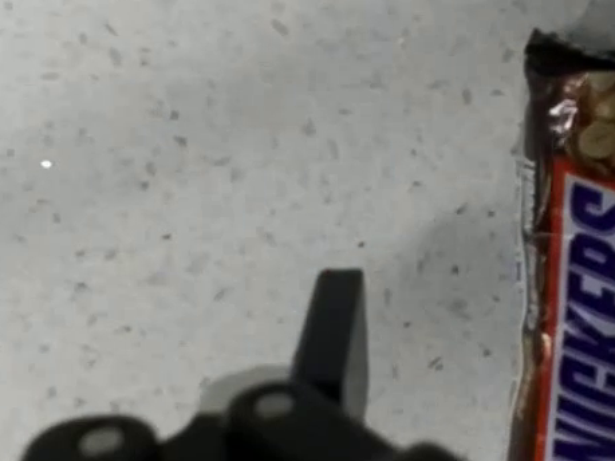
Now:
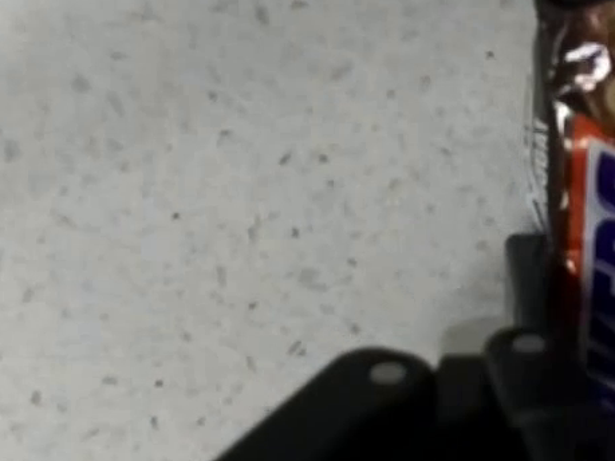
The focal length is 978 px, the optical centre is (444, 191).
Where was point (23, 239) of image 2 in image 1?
[231, 248]
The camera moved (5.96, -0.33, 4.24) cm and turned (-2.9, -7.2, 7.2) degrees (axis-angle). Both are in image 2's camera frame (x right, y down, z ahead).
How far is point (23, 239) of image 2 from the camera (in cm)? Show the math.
Match in image 1: (231, 248)
Lens distortion: small
Without the rotation = (231, 248) rotated by (2.9, 7.2, -7.2) degrees = (362, 216)
Shift in x = 362 - 23 = 339 px
Pixels from centre = 362 - 444 = -82 px
Depth = (focal length · move right - pixels from centre · move ahead) / shift = (978 · 5.96 - (-82) · 4.24) / 339 = (5828.88 - (-347.68)) / 339 = 6176.56 / 339 = 18.2 cm
